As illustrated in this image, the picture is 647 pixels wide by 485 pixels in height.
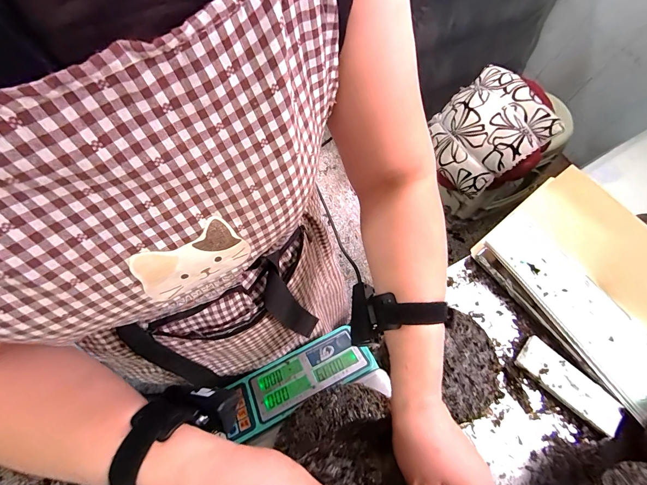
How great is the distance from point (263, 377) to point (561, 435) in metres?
0.583

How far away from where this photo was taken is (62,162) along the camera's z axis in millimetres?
139

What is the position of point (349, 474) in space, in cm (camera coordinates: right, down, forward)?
(2.6, 22.7, 32.1)

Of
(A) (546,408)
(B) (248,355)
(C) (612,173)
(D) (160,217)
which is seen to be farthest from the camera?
(C) (612,173)

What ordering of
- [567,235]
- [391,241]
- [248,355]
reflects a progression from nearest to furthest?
[391,241]
[248,355]
[567,235]

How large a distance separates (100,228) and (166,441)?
0.566 feet

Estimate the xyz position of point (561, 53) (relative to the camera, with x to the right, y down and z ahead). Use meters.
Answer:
(1.036, -0.824, 1.434)

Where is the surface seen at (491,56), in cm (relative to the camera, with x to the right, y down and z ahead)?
(67.4, -74.7, 132.3)

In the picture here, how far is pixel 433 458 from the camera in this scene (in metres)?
0.281

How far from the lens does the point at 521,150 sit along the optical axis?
1.022m

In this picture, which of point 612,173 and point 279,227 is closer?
point 279,227

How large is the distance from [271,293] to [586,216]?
2.521ft

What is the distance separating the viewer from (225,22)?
0.479ft

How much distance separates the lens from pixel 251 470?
0.239 m

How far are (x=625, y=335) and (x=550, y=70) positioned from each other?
1.354 metres

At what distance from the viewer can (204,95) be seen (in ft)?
0.515

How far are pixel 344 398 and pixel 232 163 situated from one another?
1.231 ft

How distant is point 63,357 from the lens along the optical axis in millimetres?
280

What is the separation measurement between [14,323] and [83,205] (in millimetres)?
72

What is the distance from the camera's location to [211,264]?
0.698 feet

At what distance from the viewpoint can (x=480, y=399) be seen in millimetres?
578

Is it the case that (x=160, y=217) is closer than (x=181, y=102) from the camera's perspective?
No

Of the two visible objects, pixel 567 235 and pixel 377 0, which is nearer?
pixel 377 0
